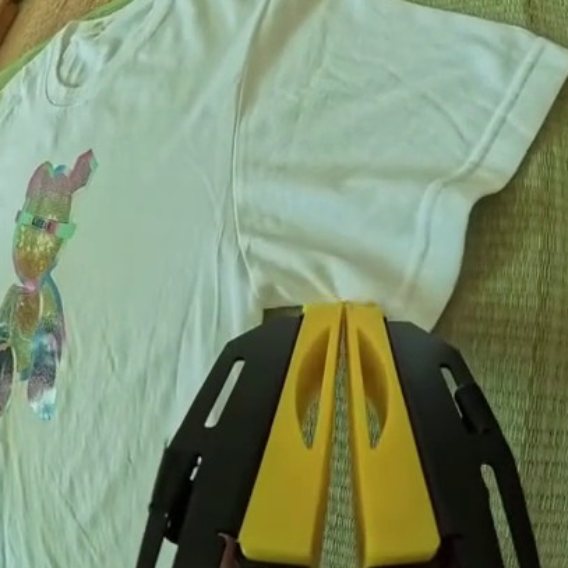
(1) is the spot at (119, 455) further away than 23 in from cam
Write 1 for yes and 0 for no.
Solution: 0
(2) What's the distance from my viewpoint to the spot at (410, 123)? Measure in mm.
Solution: ~210 mm
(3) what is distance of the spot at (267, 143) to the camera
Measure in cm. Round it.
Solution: ~25 cm
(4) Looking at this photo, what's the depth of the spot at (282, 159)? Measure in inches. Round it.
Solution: ~10 in
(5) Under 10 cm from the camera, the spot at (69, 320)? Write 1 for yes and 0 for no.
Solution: 0
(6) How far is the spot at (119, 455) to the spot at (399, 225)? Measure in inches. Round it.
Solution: ~10 in
